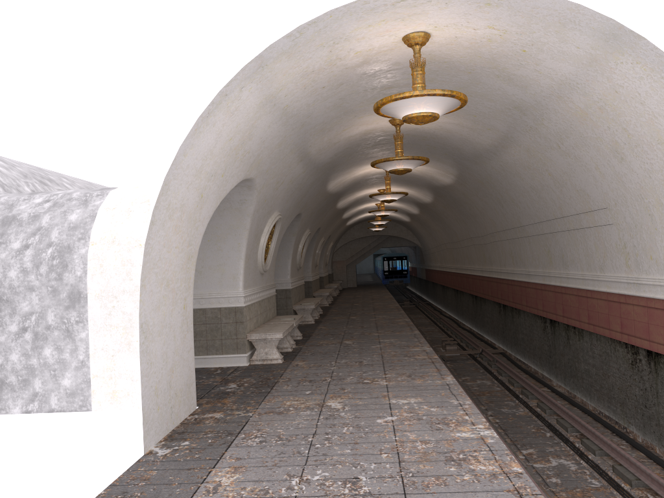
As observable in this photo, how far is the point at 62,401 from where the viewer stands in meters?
6.85

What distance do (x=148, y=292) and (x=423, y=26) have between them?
12.6ft

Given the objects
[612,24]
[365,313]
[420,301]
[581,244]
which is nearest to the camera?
[612,24]

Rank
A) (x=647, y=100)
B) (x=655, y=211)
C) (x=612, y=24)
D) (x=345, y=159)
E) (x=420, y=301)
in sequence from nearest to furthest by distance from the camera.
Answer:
(x=612, y=24)
(x=647, y=100)
(x=655, y=211)
(x=345, y=159)
(x=420, y=301)

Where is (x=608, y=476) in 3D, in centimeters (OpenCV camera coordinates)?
(327, 269, 680)

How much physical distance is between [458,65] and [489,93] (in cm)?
95

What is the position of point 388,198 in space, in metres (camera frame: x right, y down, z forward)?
(1.41, -1.27, 14.49)

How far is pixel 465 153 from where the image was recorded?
452 inches

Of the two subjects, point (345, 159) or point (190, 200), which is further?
point (345, 159)

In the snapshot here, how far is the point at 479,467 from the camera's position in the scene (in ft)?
14.4

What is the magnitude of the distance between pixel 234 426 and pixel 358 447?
1.51 m

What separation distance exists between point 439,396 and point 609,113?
12.2 ft

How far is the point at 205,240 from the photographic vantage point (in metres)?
9.38

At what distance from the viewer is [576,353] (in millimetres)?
10229

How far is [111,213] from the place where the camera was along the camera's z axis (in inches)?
284

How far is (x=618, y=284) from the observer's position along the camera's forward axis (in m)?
8.08

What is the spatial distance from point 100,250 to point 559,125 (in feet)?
19.9

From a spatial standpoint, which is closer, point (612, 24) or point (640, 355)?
point (612, 24)

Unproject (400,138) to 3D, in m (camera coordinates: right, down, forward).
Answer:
(1.17, -1.89, 9.82)

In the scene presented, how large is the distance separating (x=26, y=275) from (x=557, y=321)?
9.14 metres

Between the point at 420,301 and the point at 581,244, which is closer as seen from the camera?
the point at 581,244

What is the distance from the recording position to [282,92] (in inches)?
251

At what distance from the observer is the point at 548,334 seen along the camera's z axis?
11775 mm
